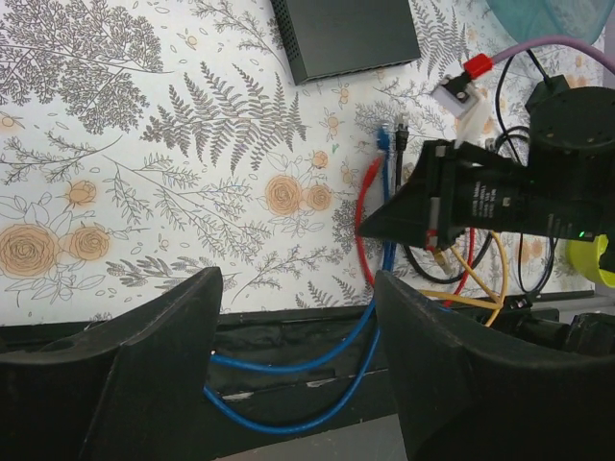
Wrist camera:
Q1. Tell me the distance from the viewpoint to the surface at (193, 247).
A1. 33.1 cm.

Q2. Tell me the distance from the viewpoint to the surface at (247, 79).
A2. 35.1 cm.

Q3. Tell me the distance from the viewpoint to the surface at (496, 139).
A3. 52.8 cm.

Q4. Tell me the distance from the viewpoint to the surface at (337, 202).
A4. 40.3 cm.

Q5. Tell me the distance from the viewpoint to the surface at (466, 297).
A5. 50.5 cm.

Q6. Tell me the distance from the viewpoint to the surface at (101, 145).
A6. 29.5 cm.

